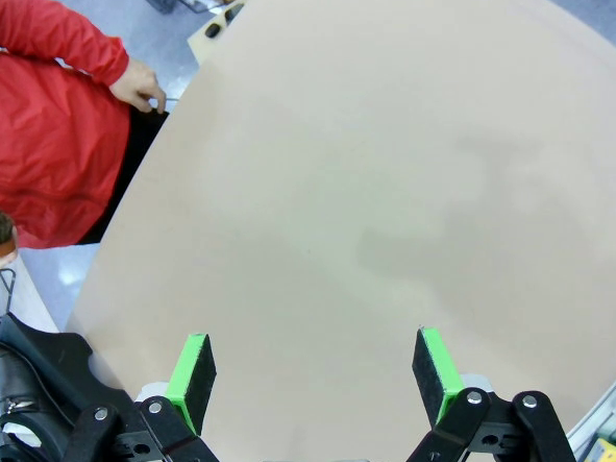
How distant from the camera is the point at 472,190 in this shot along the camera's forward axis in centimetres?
32.8

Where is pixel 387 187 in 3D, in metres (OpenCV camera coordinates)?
(0.076, -0.042, 0.357)

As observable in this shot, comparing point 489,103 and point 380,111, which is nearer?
point 489,103

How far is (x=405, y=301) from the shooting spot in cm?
34.9

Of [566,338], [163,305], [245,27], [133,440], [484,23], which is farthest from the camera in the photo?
[163,305]

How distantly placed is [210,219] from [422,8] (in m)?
0.335

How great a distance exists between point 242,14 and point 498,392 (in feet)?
1.704

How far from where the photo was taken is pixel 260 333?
15.92 inches

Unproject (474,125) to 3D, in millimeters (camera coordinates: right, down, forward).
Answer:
(158, -100, 327)

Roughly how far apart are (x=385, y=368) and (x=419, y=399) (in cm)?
4.8

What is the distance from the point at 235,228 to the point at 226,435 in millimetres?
259

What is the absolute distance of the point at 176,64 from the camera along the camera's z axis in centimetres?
158.2

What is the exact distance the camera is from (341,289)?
372mm

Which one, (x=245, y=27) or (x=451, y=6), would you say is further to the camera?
(x=245, y=27)

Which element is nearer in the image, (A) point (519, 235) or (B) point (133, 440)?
(B) point (133, 440)

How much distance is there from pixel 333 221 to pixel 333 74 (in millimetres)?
156

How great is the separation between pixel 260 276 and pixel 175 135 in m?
0.212

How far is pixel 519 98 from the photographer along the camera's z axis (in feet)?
1.017

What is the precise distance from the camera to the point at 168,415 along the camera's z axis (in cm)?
8.7

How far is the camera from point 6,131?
453mm

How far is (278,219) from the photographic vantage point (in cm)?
39.7

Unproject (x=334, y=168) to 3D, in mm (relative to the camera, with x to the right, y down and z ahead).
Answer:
(26, -63, 377)

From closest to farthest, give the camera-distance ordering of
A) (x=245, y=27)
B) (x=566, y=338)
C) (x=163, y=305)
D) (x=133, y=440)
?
1. (x=133, y=440)
2. (x=566, y=338)
3. (x=245, y=27)
4. (x=163, y=305)
